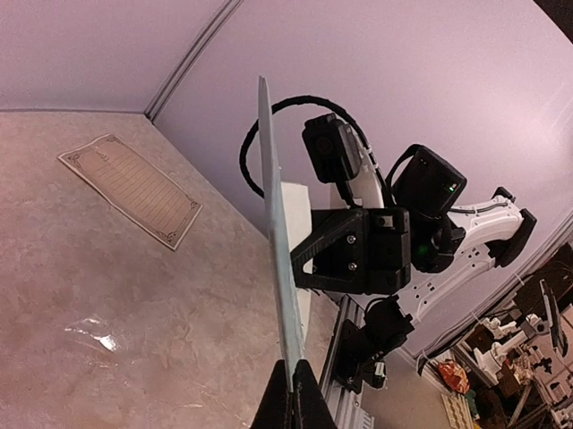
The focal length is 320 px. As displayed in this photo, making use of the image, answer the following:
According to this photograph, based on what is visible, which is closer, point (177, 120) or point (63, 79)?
point (63, 79)

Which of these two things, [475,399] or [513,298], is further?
[475,399]

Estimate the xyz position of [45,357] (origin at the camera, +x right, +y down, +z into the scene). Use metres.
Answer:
(-0.232, 0.136, 0.219)

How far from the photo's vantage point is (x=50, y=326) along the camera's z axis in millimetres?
246

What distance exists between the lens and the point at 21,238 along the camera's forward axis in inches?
11.16

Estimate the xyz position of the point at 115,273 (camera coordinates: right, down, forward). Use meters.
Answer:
(-0.222, 0.076, 0.362)

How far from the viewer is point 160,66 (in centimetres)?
70.5

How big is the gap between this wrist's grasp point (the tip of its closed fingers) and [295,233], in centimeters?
12.2

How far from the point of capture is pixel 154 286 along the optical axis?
398mm

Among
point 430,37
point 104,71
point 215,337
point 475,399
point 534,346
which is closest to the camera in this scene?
point 215,337

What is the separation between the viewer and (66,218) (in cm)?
35.9

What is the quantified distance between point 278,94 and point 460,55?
0.452 metres

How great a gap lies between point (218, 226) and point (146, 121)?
37.0cm

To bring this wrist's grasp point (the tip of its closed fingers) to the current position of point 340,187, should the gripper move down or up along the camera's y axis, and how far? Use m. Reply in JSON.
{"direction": "up", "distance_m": 0.074}

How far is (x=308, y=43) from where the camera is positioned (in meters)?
0.685

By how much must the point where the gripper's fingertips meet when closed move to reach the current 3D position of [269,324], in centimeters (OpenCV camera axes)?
(-3.1, 13.4, 41.5)

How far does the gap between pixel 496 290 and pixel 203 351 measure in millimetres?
718

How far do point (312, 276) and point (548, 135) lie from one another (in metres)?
0.754

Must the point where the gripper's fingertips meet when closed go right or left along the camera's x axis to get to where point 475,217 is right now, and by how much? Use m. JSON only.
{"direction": "right", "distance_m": 0.264}

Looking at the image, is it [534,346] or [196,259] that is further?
[534,346]

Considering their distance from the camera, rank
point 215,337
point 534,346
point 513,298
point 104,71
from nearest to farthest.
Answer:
point 215,337 → point 104,71 → point 513,298 → point 534,346

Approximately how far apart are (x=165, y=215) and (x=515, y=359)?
3.658 m

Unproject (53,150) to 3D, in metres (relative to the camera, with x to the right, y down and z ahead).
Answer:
(-0.390, -0.107, 0.419)

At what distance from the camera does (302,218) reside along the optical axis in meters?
0.216

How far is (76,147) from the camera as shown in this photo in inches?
18.50

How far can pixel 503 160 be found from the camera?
62.1 cm

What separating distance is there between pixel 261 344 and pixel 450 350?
0.970m
